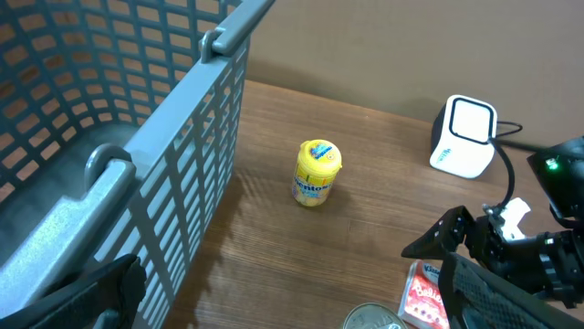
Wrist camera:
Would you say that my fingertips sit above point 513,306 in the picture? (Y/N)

Y

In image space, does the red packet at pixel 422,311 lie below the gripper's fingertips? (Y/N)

Y

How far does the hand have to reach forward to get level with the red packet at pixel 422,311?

15.5 centimeters

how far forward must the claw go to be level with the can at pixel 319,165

26.3 centimeters

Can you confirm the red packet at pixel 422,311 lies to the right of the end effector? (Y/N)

Y

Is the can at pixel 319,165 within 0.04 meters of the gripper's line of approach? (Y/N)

N

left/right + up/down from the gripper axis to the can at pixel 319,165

right 3.5 centimeters, down 9.3 centimeters

